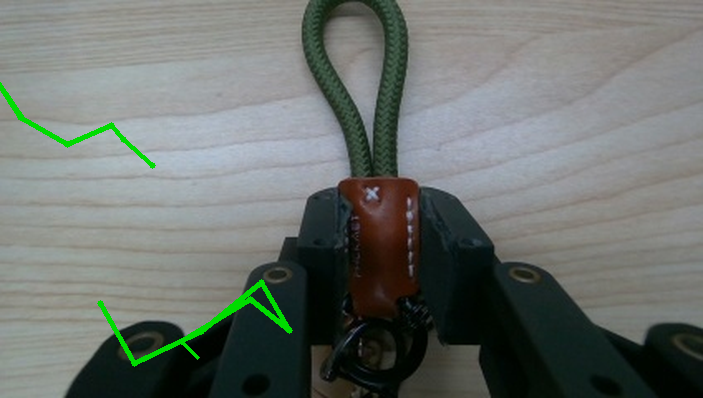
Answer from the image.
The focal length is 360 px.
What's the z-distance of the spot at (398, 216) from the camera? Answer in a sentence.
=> I'd estimate 87 millimetres.
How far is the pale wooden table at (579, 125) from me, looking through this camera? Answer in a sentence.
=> Its depth is about 112 millimetres.
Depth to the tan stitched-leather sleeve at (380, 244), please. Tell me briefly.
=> Around 86 millimetres.
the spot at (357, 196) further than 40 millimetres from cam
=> Yep
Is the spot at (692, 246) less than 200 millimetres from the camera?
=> Yep
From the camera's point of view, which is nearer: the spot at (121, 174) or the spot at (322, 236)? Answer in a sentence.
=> The spot at (322, 236) is nearer the lens.
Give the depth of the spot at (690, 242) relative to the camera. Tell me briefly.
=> Approximately 107 millimetres.
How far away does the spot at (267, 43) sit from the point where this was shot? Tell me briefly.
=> 120 millimetres from the camera.
